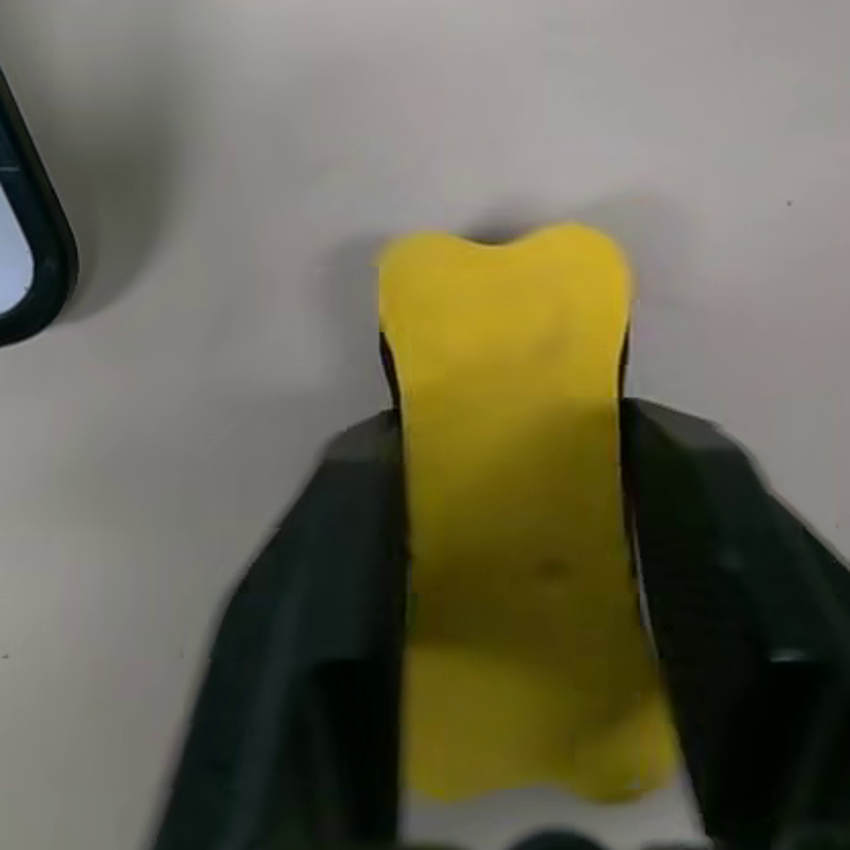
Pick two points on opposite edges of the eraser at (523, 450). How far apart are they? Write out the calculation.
Physical span ≈ 6.4 cm
Endpoints: (512, 242), (542, 785)
Span in pixels = sqrt((542 - 512)^2 + (785 - 242)^2) = 544 px
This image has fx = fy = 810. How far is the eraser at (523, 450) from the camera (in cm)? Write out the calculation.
Distance from the camera = focal length * physical span / span in pixels = 810 * 6.4 / 544 = 9.5 cm
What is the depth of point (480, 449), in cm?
9.1
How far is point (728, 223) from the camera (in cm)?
11.5
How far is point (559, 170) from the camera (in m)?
0.114
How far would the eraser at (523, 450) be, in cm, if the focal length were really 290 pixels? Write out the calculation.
Distance from the camera = focal length * physical span / span in pixels = 290 * 6.4 / 544 = 3.4 cm
